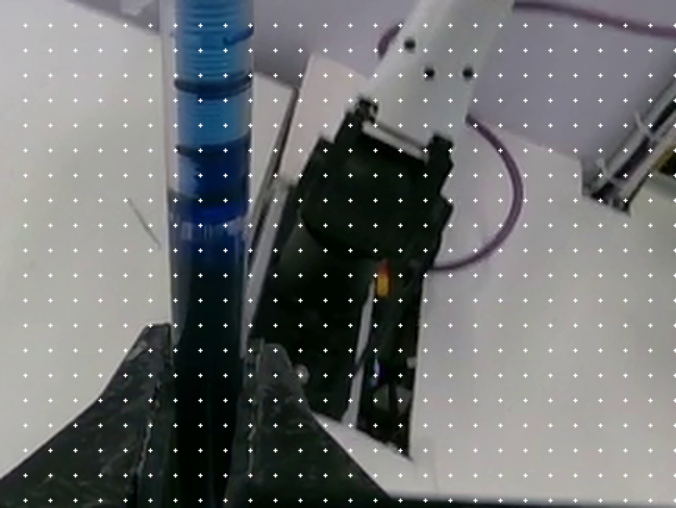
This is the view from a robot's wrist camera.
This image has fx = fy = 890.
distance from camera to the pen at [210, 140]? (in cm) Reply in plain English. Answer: The camera sees the pen at [210, 140] at a depth of 9.6 centimeters.
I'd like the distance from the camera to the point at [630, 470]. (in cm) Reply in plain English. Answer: Along the camera's viewing axis, the point at [630, 470] is 60.7 centimeters out.
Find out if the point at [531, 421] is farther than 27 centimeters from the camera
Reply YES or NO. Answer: YES
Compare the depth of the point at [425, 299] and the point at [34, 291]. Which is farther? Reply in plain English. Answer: Checking the point at [425, 299] against the point at [34, 291], the farther from the camera turns out to be the point at [425, 299].
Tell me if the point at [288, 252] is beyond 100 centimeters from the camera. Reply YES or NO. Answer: NO
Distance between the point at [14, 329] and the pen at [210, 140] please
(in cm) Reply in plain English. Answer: The pen at [210, 140] lies at a distance from the point at [14, 329] of about 43.8 centimeters.
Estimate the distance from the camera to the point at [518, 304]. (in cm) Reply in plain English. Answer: The camera sees the point at [518, 304] at a depth of 68.4 centimeters.
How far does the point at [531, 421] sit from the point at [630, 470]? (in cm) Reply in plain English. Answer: Between the point at [630, 470] and the point at [531, 421], the distance is 7.3 centimeters.
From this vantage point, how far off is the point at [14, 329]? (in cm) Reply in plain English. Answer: The distance between the camera and the point at [14, 329] comes out to 49.4 centimeters.
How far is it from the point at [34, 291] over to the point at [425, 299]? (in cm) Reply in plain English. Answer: The point at [425, 299] lies at a distance from the point at [34, 291] of about 27.9 centimeters.
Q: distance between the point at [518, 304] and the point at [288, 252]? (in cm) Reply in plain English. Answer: The point at [518, 304] and the point at [288, 252] are 21.2 centimeters apart.
